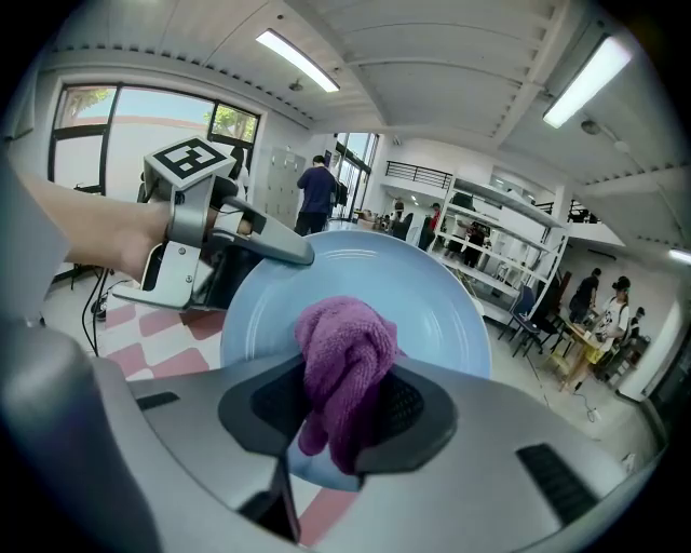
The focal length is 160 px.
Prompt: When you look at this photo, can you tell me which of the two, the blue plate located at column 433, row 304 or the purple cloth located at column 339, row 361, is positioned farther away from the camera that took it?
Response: The blue plate.

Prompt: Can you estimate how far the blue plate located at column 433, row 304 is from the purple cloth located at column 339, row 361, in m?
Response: 0.155 m.

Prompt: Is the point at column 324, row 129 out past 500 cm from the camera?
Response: No.

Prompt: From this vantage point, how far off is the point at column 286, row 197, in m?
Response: 3.041 m.

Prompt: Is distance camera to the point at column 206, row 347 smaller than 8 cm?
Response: No.

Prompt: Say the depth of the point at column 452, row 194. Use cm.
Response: 196.5 cm.

